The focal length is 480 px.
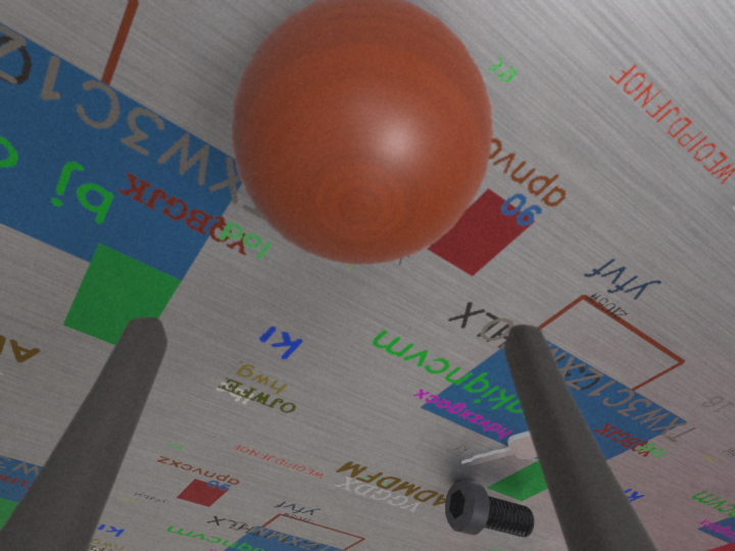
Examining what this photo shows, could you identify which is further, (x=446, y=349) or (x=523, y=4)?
(x=446, y=349)

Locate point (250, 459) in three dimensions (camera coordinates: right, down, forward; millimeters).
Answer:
(-74, 116, 305)

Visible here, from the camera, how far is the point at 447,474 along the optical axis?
1.038ft

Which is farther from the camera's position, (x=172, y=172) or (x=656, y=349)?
(x=656, y=349)

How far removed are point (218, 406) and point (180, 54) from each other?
0.611ft

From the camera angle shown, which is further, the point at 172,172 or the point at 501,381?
the point at 501,381

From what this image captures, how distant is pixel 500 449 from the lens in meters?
0.29

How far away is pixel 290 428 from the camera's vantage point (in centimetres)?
28.1

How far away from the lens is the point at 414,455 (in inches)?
11.83

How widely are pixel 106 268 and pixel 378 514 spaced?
264 mm

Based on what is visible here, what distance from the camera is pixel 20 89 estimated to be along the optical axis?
0.504ft

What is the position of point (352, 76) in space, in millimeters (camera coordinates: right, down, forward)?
(-3, -39, 95)

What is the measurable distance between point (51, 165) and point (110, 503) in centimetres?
27.8

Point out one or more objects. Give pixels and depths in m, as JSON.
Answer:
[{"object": "bolt", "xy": [485, 511], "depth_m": 0.299}, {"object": "key", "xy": [515, 447], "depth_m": 0.287}, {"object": "ball", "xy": [361, 130], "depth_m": 0.096}]

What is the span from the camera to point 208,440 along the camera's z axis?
0.29 m

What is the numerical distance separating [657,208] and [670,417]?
151 mm

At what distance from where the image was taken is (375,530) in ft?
1.23

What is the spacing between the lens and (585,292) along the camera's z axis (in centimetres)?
20.9
